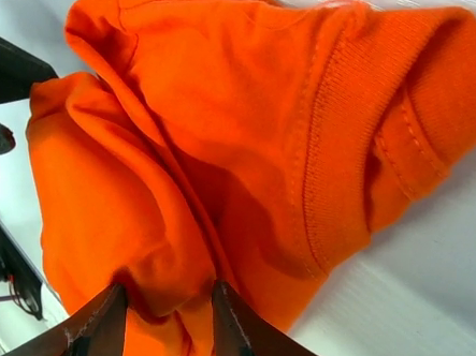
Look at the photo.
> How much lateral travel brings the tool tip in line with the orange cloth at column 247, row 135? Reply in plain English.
The TCP must translate sideways to align with the orange cloth, by 2.8 centimeters to the right.
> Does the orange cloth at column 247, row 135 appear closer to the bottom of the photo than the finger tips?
No.
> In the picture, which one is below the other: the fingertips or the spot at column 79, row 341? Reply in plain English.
The spot at column 79, row 341 appears below the fingertips in the picture.
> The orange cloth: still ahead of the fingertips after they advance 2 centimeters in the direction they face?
yes
